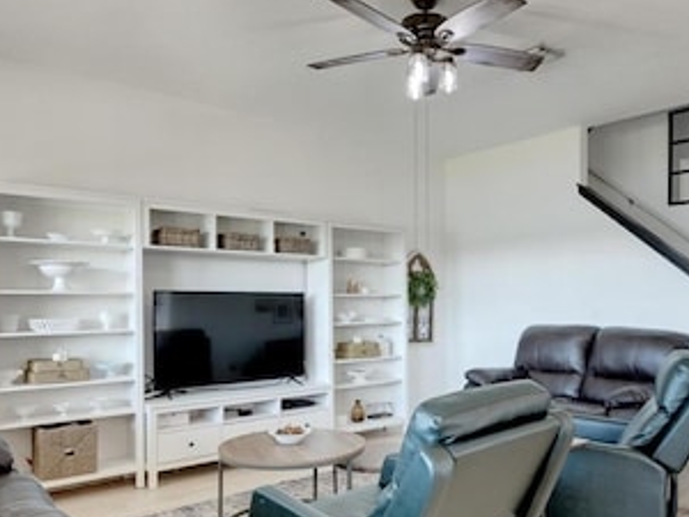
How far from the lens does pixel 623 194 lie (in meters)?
6.35

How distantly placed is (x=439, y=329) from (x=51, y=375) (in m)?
3.72

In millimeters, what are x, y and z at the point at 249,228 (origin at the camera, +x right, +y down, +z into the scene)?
(-751, -229, 5357)

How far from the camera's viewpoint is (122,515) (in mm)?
3791

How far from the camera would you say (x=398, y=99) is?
16.3 feet

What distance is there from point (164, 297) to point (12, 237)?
0.99 metres

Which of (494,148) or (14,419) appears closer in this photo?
(14,419)

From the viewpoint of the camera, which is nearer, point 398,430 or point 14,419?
point 14,419

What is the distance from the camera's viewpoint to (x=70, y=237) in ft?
14.8

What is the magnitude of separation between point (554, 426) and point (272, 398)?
333 centimetres

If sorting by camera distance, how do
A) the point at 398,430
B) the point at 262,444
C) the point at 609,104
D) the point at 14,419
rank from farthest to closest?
the point at 398,430 > the point at 609,104 > the point at 14,419 > the point at 262,444

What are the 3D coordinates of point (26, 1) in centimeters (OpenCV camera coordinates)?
(-160, -131, 355)

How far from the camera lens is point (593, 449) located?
8.91ft

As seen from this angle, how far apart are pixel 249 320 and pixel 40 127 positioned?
1924mm

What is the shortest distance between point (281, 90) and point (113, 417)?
2.62m

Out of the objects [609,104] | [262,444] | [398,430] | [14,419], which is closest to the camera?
[262,444]

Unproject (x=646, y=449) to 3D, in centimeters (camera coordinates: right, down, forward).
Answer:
(140, 88, 268)

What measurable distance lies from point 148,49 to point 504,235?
3.63 metres

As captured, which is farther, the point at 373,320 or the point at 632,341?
the point at 373,320

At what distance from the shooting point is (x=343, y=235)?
6088 mm

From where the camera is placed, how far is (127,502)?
4058 mm

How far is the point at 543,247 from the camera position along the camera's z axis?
5806mm

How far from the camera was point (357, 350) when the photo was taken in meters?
5.71
